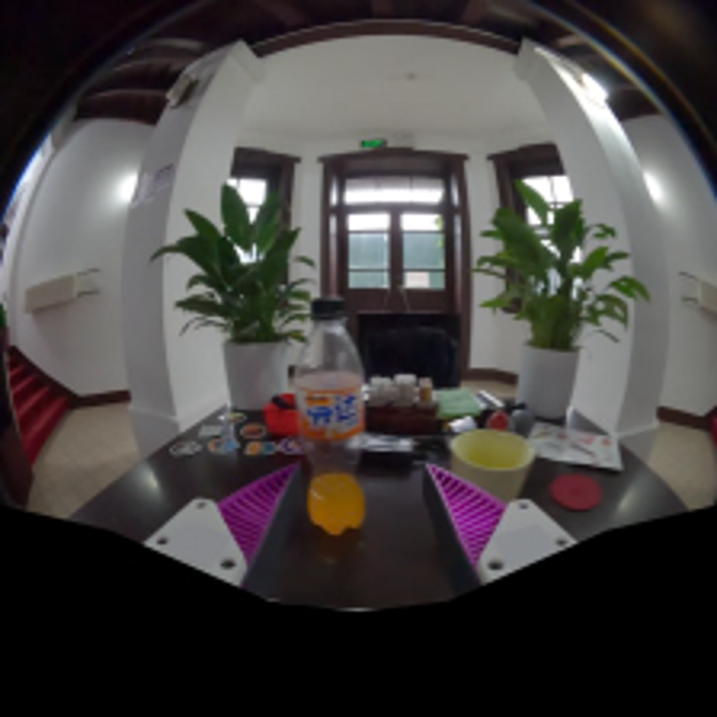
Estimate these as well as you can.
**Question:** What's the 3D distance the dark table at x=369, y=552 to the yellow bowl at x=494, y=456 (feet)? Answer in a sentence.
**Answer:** The vector from the dark table at x=369, y=552 to the yellow bowl at x=494, y=456 has a length of 0.6 ft.

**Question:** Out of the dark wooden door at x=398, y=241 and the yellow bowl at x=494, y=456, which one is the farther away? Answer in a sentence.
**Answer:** Ranking the dark wooden door at x=398, y=241 and the yellow bowl at x=494, y=456 by depth, the farther comes out as the dark wooden door.

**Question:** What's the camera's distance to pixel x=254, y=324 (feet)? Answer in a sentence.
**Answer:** The z-distance from the camera to pixel x=254, y=324 is 1.9 ft.

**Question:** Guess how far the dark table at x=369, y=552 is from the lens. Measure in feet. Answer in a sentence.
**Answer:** From where the picture was taken, the dark table at x=369, y=552 is about 0.8 ft away.

